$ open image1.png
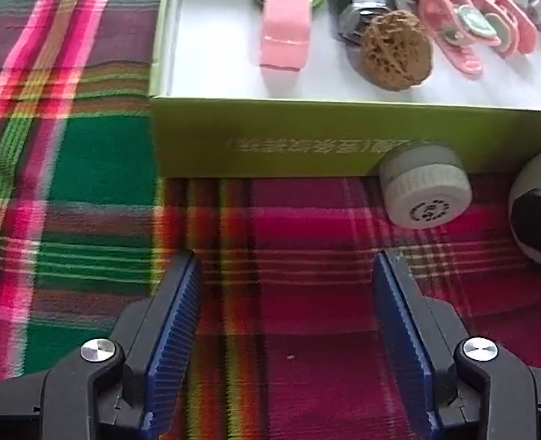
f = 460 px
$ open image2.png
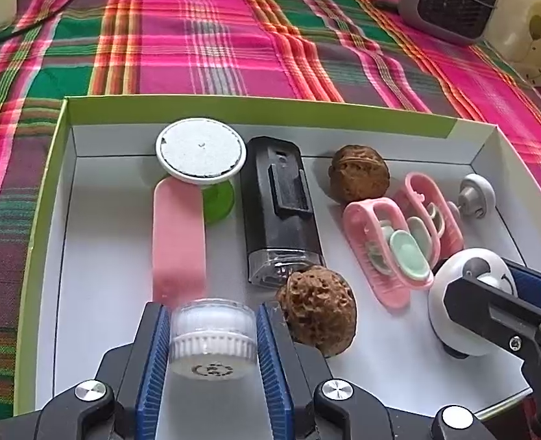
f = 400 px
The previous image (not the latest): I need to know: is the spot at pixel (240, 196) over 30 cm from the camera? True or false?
False.

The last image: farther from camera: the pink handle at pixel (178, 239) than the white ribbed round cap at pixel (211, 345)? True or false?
True.

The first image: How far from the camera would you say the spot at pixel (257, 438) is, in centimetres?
11.2 cm.

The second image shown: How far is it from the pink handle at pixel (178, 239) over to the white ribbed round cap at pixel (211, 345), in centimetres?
3.9 cm.

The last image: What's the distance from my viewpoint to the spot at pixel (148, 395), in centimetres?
7.9 cm.

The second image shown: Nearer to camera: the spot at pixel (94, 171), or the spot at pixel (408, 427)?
The spot at pixel (408, 427).

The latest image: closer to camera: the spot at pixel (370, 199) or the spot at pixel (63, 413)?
The spot at pixel (63, 413).

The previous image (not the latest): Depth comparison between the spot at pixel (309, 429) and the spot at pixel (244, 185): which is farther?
The spot at pixel (244, 185).

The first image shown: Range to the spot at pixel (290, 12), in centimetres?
16.3 cm.

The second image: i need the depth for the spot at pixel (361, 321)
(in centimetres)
15.5 cm.

